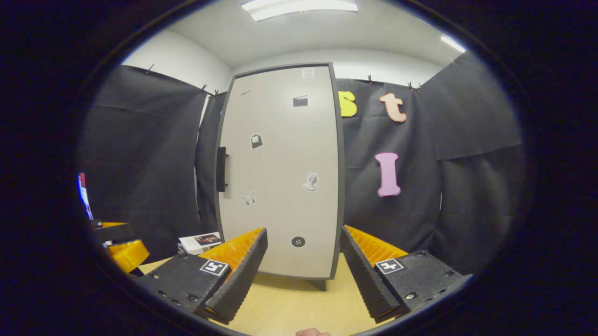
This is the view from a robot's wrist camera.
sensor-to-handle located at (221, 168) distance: 40.3 cm
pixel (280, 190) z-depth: 39.9 cm
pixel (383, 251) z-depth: 8.8 cm
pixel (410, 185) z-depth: 79.4 cm
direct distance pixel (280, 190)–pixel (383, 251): 33.4 cm
